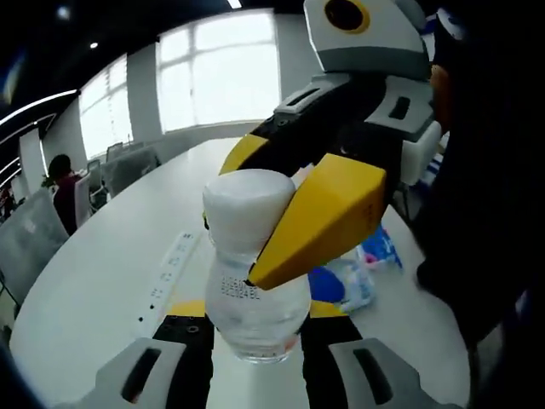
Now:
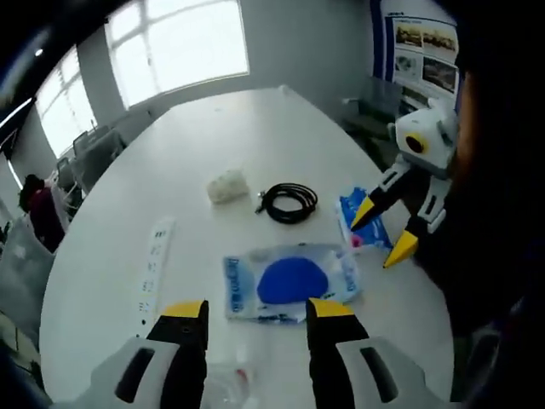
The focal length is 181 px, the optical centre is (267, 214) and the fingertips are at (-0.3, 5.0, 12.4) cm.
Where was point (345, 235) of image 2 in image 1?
[359, 253]
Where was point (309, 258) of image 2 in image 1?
[329, 270]
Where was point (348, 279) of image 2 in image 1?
[364, 286]
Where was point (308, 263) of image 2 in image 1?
[328, 274]
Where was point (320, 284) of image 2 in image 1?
[338, 288]
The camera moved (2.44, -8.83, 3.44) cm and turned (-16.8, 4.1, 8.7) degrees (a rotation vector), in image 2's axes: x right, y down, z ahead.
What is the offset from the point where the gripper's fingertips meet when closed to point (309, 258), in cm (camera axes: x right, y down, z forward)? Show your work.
Same point in image 1: (329, 270)
Lens distortion: small
Without the rotation = (329, 270) rotated by (16.8, -4.1, -8.7) degrees = (316, 206)
Shift in y = 206 - 258 = -52 px
Pixels from centre = 206 - 214 = -8 px
Depth = (focal length * move down - pixels from centre * move ahead) / shift = (181 * (-8.83) - (-8) * 3.44) / (-52) = (-1598.23 - (-27.52)) / (-52) = -1570.71 / (-52) = 30.2 cm
Right of the camera ~ 7.4 cm
Down from the camera ~ 7.6 cm
From the fingertips = (right, down, depth) - fingertips = (7.4, 7.6, 30.2) - (-0.3, 5.0, 12.4) = (7.7, 2.6, 17.8) cm
Would the fingertips close on that exact spot? no
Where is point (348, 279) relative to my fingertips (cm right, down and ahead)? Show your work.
Same point in image 1: (364, 286)
Lens distortion: large, but it mostly cancels out here
Without the rotation = (364, 286) rotated by (16.8, -4.1, -8.7) degrees = (348, 215)
Shift in y = 215 - 279 = -64 px
Pixels from centre = 215 - 214 = 1 px
Depth = (focal length * move down - pixels from centre * move ahead) / shift = (181 * (-8.83) - 1 * 3.44) / (-64) = (-1598.23 - 3.44) / (-64) = -1601.67 / (-64) = 25.0 cm
Right of the camera ~ 12.8 cm
Down from the camera ~ 10.0 cm
From the fingertips = (right, down, depth) - fingertips = (12.8, 10.0, 25.0) - (-0.3, 5.0, 12.4) = (13.1, 5.0, 12.6) cm
Would the fingertips close on that exact spot? no
